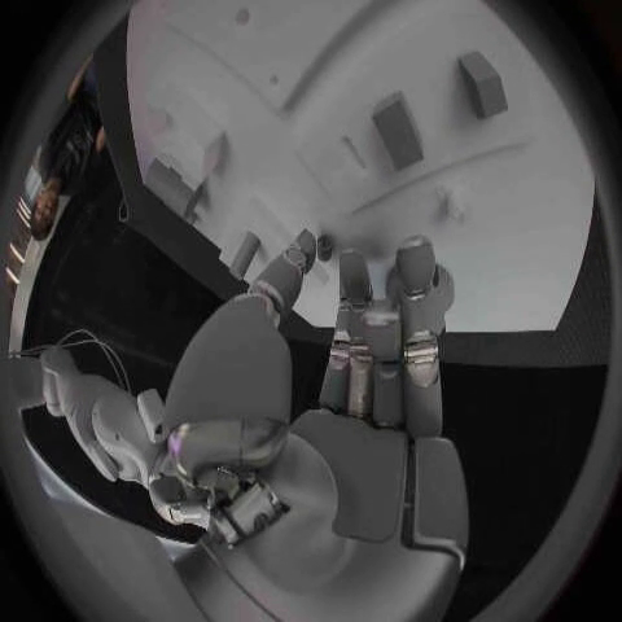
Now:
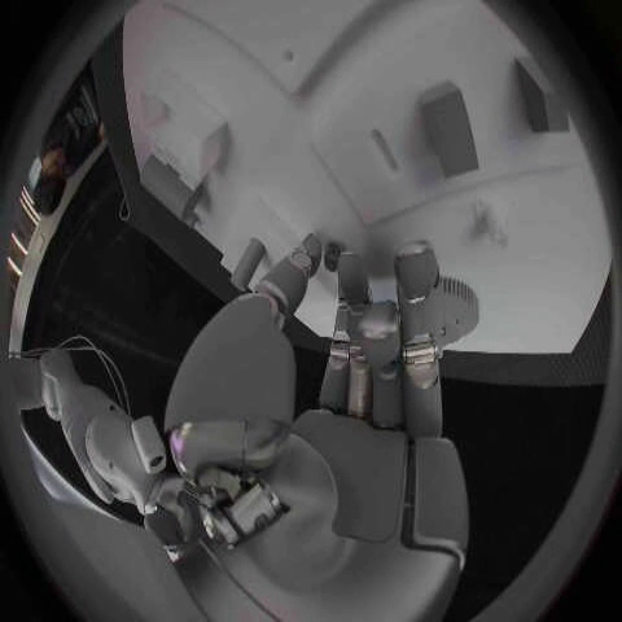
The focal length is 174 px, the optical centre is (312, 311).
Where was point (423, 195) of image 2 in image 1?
[389, 186]
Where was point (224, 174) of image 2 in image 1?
[222, 176]
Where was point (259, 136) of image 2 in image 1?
[253, 144]
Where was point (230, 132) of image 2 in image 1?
[227, 140]
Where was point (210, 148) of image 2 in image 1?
[211, 154]
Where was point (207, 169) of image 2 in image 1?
[208, 171]
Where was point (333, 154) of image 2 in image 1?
[314, 158]
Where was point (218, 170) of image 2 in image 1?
[216, 172]
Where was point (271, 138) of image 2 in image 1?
[263, 145]
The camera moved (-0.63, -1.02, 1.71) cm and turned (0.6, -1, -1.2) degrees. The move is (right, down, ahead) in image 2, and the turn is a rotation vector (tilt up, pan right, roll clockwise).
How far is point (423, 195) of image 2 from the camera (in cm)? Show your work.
Match in image 1: (389, 186)
Lens distortion: too large to triangulate
Depth by eye ≈ 6.5 cm
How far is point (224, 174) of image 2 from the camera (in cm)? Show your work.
Match in image 1: (222, 176)
Lens distortion: too large to triangulate
Depth by eye ≈ 11.2 cm
